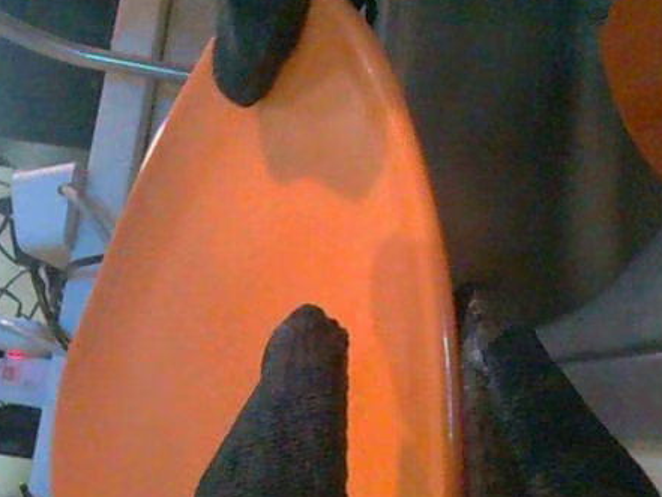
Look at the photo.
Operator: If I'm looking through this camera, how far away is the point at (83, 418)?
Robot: ~25 centimetres
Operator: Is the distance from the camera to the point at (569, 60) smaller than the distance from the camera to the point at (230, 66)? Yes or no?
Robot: no
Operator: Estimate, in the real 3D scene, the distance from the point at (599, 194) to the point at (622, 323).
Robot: ~33 centimetres
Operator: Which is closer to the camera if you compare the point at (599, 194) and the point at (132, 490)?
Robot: the point at (132, 490)
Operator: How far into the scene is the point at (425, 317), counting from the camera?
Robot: ~9 centimetres
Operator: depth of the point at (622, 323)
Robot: ~15 centimetres
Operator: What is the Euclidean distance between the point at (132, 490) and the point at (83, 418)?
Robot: ~5 centimetres
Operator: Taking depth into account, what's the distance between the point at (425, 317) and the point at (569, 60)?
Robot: ~48 centimetres
